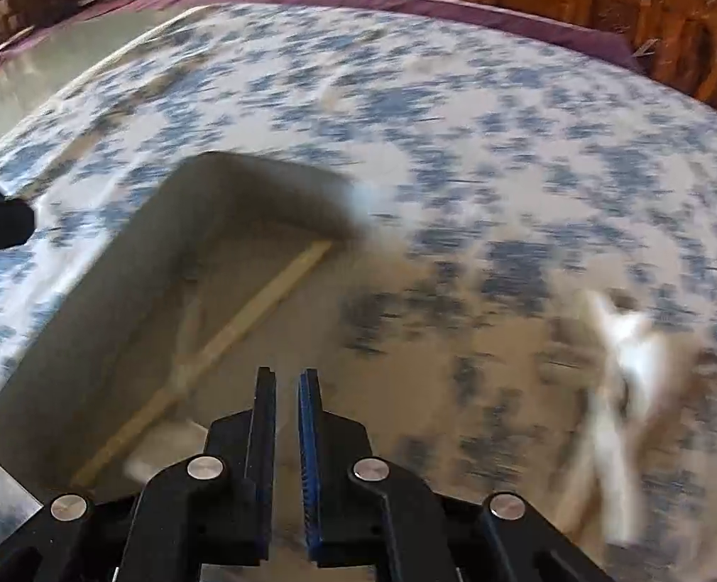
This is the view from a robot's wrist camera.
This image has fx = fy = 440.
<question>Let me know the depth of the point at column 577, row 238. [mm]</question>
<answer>Approx. 281 millimetres.</answer>
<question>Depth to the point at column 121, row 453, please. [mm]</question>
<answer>Approx. 180 millimetres.</answer>
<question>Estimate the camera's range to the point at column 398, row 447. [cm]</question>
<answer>Approx. 19.6 centimetres.</answer>
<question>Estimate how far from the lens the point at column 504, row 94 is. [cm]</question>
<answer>Approx. 40.4 centimetres.</answer>
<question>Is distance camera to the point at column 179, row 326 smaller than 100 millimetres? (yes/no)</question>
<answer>No.</answer>
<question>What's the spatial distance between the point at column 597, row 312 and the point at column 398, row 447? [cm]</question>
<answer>Approx. 14.5 centimetres.</answer>
